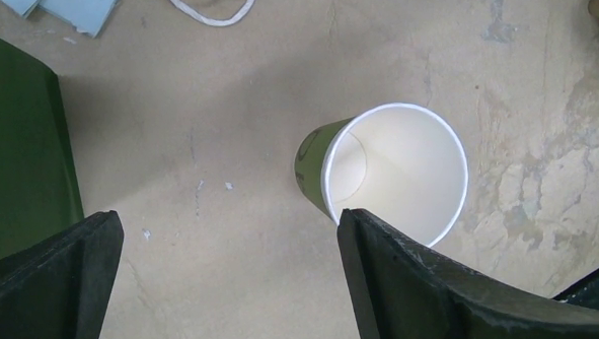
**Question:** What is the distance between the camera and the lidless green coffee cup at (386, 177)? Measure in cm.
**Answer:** 34.2cm

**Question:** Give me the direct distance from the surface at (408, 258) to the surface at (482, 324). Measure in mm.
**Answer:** 33mm

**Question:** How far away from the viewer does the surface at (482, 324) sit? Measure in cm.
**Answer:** 6.8cm

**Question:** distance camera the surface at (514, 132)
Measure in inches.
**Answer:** 16.1in

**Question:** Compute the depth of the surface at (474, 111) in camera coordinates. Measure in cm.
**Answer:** 39.4cm

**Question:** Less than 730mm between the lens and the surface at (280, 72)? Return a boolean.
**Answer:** True

